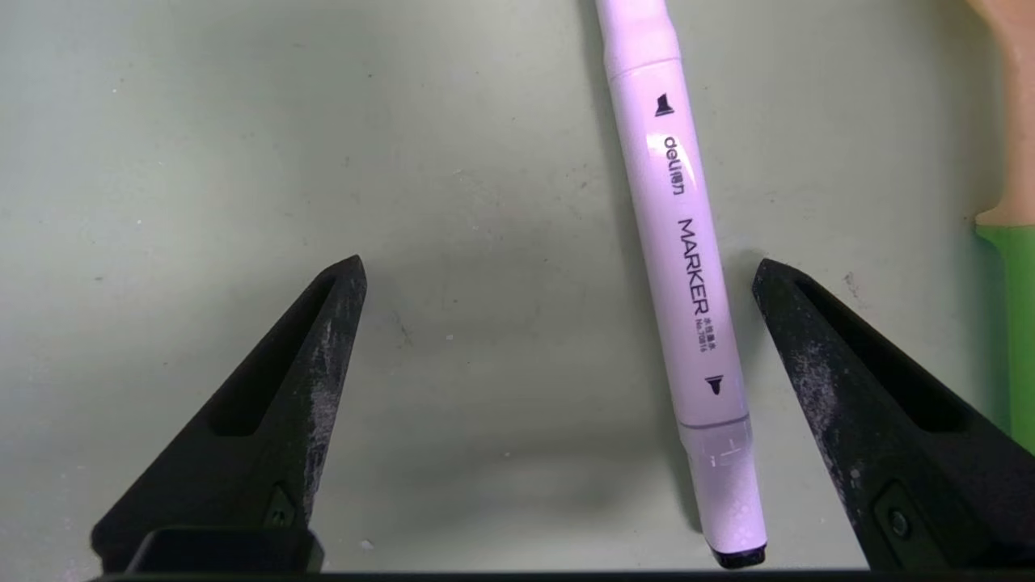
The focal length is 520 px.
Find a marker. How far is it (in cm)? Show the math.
Location: (641, 47)
Edge pixels: (650, 287), (721, 273)
Apparent span = √((721 − 650)² + (287 − 273)²) = 72 px
Real span ≈ 1.5 cm
Depth = focal length × real span ÷ apparent span = 520 × 1.5 ÷ 72 = 10.8 cm
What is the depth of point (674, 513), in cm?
13.5
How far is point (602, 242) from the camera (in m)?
0.13
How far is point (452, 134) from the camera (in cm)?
12.8
